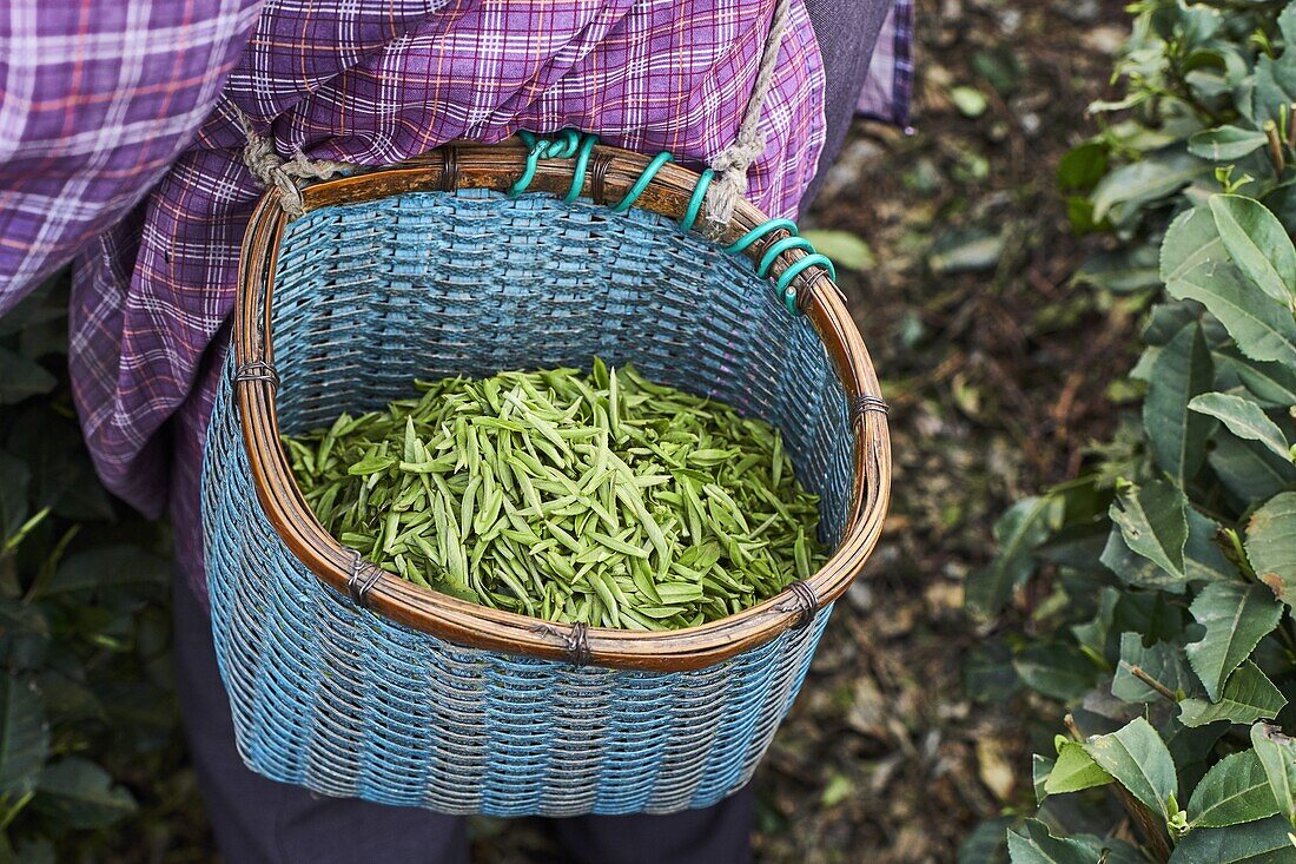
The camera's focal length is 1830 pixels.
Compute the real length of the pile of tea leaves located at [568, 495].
24.7 centimetres.
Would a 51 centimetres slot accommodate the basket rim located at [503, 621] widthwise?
Yep.
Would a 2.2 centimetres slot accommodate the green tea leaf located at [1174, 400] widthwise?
Nope.
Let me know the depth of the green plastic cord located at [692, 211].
86.1 centimetres.
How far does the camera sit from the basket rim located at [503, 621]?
72.7 centimetres.
